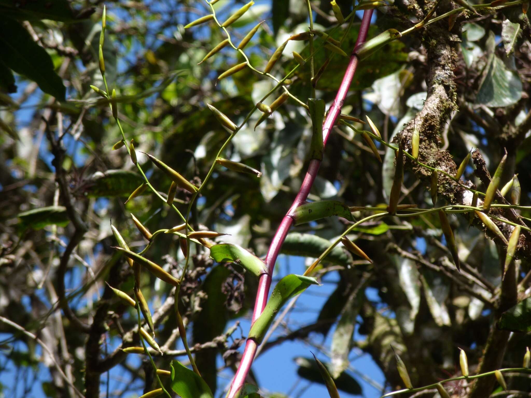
Could you tell me the width of the slender seed capsule located at column 151, row 267? Tell me briefly. Looks like 5 millimetres.
In the real world, how long is the seed pod located at column 396, row 182? Answer in a sentence. It's about 31 millimetres long.
Can I get the width of the green leaf located at column 314, row 248? Tell me briefly. Close to 16 millimetres.
What's the overall length of the slender seed capsule located at column 151, row 267? Tell me briefly. 34 millimetres end to end.
Which one is closer up, the green leaf located at column 314, row 248 or the seed pod located at column 396, row 182? Answer in a sentence. The seed pod is closest.
How long would a straight line from the slender seed capsule located at column 151, row 267 to the green leaf located at column 314, row 248 be? Tell me briefly. Just about 238 millimetres.
